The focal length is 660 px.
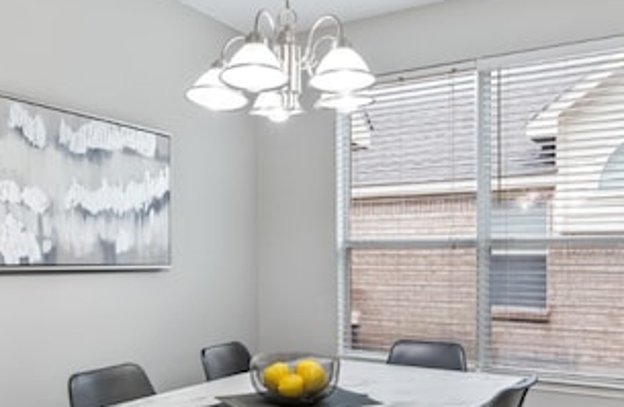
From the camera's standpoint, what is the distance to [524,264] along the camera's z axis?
368cm

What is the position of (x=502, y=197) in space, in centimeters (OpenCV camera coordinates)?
(105, -2, 378)

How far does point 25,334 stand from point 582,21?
3175mm

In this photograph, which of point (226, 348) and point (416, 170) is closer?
point (226, 348)

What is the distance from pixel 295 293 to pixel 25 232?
1940mm

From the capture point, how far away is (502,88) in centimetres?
382

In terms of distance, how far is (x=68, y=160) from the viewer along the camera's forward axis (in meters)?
3.09

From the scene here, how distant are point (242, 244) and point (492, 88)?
71.0 inches

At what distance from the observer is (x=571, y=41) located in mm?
3641

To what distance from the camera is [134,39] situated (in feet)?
11.8

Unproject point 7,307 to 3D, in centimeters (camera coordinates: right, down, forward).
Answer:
(-133, 46, 281)

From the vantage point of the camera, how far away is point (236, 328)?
4.24 m

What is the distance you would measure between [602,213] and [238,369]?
2.03m

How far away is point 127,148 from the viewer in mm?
3436

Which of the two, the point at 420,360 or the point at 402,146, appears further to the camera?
the point at 402,146

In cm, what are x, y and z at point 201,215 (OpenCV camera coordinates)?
(-68, 8, 403)

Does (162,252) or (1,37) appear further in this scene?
(162,252)

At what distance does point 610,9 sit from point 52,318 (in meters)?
3.17

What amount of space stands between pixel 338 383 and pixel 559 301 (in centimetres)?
169

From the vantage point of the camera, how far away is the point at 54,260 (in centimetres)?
298

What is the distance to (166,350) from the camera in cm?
367
